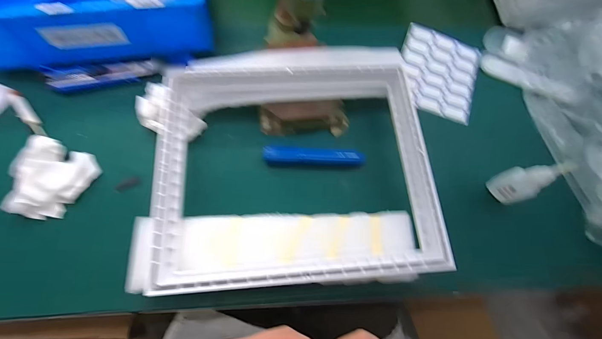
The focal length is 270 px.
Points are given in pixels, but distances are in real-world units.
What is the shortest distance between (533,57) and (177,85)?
1.811 ft

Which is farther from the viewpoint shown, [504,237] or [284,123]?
[504,237]

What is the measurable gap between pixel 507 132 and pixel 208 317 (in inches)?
25.49

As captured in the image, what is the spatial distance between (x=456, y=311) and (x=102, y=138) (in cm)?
96.3

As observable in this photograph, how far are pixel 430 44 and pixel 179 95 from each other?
0.417 meters

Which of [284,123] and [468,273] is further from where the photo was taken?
[468,273]

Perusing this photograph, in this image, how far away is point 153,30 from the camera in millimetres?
398

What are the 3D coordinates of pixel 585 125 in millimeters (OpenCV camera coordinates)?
(412, -64, 392)

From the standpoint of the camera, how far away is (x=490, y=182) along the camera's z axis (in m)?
0.394

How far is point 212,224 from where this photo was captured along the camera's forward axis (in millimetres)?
326

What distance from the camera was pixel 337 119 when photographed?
408mm

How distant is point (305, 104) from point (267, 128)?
0.067 meters

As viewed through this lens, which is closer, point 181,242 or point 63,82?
point 181,242

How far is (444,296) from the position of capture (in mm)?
824

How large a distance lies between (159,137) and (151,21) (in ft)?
0.640

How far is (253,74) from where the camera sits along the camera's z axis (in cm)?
36.1

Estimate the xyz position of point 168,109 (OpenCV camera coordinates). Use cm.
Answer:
(-16.4, -7.4, 33.6)

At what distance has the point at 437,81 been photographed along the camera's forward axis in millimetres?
453

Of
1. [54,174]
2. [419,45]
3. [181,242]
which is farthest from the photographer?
[419,45]

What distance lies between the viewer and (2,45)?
0.384 meters

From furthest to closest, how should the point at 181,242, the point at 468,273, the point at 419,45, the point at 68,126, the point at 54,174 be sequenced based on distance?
the point at 468,273 > the point at 419,45 > the point at 68,126 > the point at 54,174 > the point at 181,242

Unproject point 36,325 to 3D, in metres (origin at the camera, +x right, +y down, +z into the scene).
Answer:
(-0.557, 0.328, 0.570)

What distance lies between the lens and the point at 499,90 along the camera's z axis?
48.4cm
